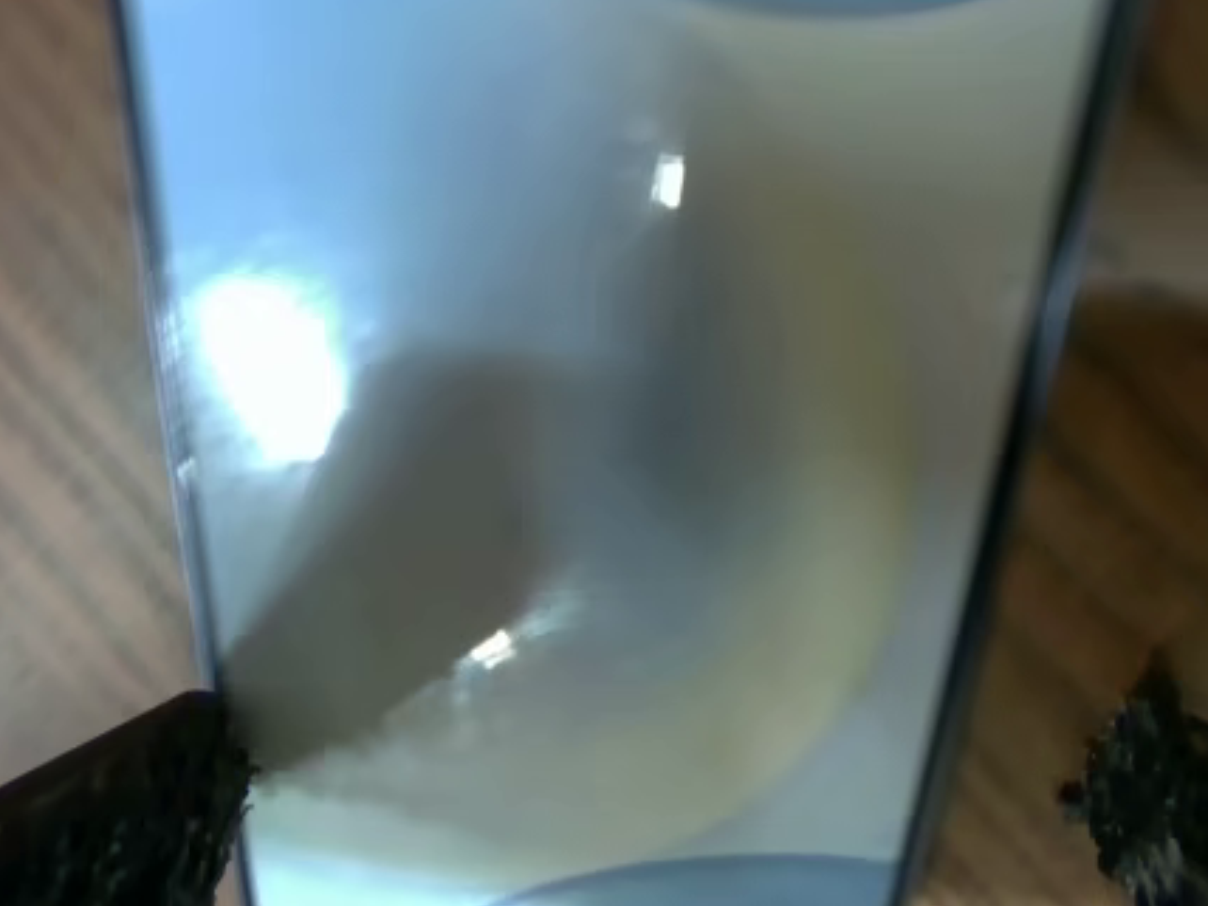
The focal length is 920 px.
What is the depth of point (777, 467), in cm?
8.6
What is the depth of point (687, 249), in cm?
7.9
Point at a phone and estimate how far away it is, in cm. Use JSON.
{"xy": [613, 179], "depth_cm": 7.8}
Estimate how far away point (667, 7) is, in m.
0.073
